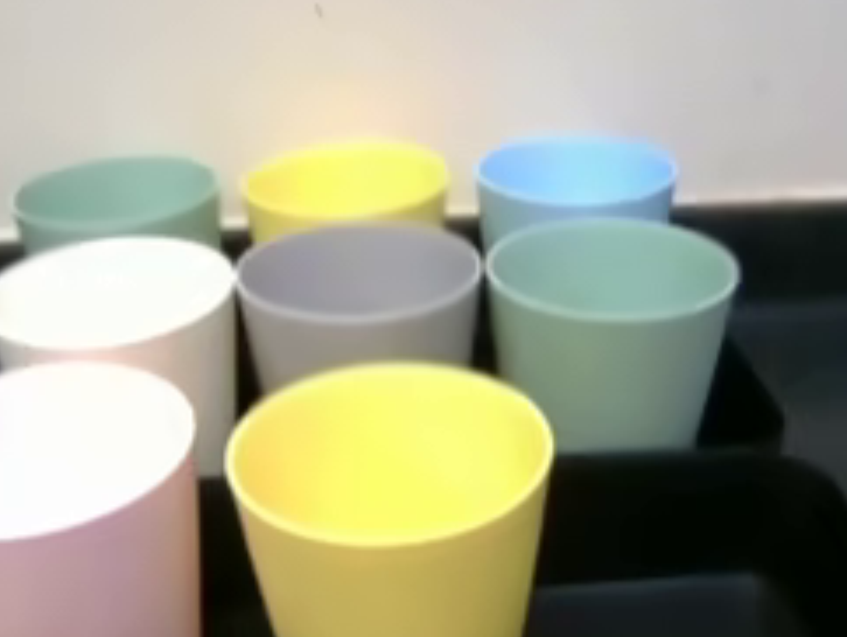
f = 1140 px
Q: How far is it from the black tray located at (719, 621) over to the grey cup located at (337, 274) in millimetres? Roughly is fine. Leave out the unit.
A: 167
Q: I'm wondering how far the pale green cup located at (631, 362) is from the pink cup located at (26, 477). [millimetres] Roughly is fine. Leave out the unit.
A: 169
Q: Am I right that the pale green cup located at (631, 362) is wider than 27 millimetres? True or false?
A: true
